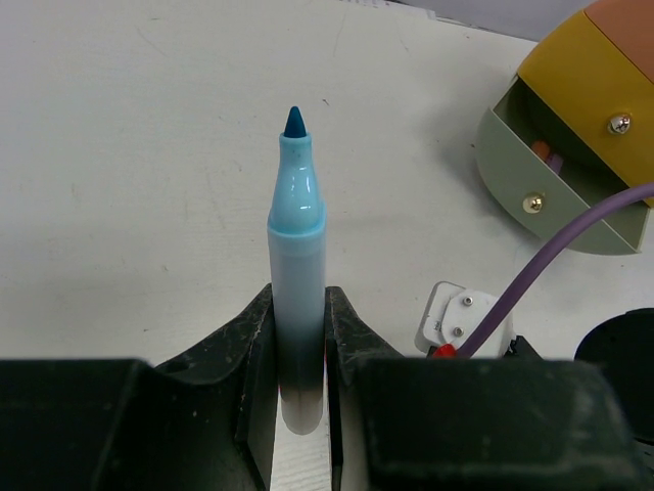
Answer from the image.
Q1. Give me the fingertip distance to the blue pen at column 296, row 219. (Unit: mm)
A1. 58 mm

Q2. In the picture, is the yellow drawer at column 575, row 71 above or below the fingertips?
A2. Above

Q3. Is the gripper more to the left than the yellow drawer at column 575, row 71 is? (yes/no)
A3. Yes

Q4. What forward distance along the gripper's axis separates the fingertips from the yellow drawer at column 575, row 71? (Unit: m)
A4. 0.318 m

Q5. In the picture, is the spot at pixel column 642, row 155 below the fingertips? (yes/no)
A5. No

